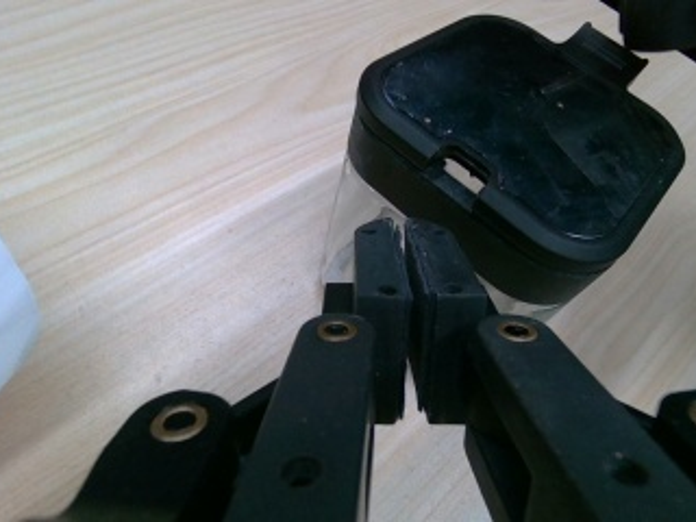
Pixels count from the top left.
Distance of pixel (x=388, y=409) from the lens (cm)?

Around 7.9 cm.

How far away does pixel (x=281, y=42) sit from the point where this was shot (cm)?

Maybe 26.2 cm.

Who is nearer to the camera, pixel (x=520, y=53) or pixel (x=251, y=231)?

It's pixel (x=520, y=53).

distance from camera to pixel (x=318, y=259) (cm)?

The depth is 18.8 cm.

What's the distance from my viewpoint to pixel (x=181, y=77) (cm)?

It's 23.1 cm away.

